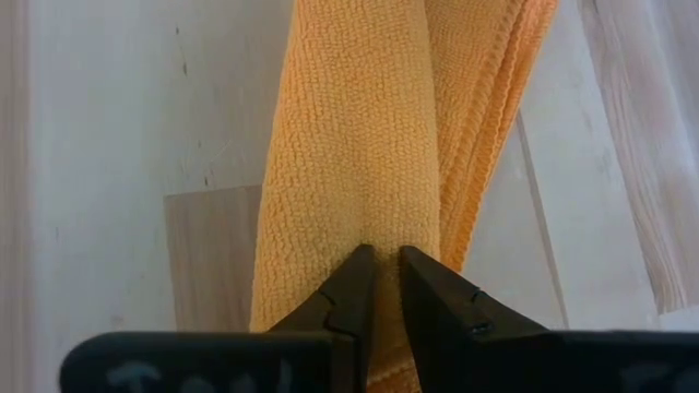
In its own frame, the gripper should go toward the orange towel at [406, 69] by 7 millimetres right and 55 millimetres up.
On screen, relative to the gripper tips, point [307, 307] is lower.
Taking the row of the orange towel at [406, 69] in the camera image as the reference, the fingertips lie below it.
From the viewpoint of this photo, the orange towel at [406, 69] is 112 millimetres away.
